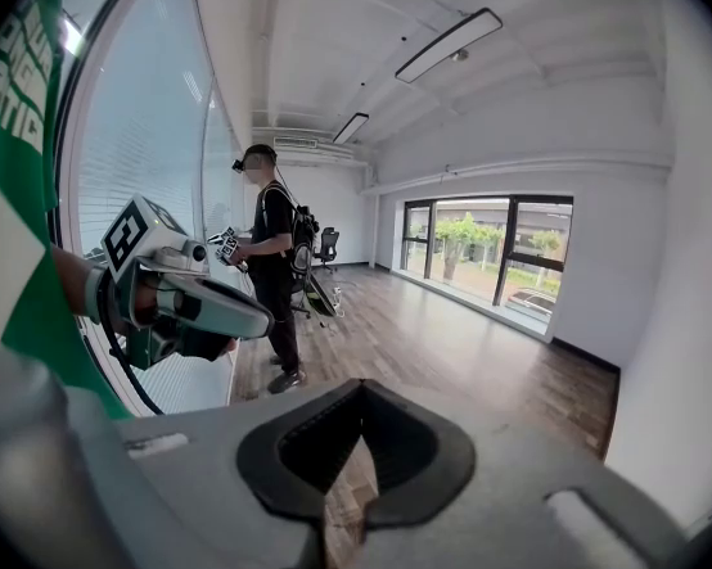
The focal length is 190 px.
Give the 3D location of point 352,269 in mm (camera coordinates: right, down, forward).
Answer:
(-81, -385, 4847)

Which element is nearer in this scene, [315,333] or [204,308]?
[204,308]

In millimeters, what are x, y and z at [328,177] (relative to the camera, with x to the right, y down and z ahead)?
(-688, -2591, 4362)

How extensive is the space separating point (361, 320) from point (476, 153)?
2.760m

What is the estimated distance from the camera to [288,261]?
105.6cm

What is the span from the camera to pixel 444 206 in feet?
10.804

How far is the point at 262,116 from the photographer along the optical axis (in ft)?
8.995

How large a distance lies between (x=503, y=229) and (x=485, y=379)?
7.006 feet

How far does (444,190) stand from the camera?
2928 millimetres

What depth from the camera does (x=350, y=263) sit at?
17.242 feet

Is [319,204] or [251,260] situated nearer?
[251,260]

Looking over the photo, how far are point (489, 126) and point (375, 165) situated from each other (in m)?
3.098

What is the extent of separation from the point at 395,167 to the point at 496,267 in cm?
292.8

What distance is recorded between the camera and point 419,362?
1.583 m

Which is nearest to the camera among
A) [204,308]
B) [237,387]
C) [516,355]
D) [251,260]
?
[204,308]

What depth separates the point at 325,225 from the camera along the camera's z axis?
4.634 metres

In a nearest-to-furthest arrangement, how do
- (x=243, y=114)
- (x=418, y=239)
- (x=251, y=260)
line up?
1. (x=251, y=260)
2. (x=243, y=114)
3. (x=418, y=239)

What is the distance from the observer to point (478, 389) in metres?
1.219

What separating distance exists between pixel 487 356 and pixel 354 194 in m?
4.553

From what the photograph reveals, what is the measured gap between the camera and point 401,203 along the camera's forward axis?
4.198 metres

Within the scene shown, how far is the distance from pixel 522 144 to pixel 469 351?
2442 mm

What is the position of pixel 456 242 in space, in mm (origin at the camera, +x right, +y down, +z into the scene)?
(1775, -747, 3140)

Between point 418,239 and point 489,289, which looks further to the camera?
point 418,239
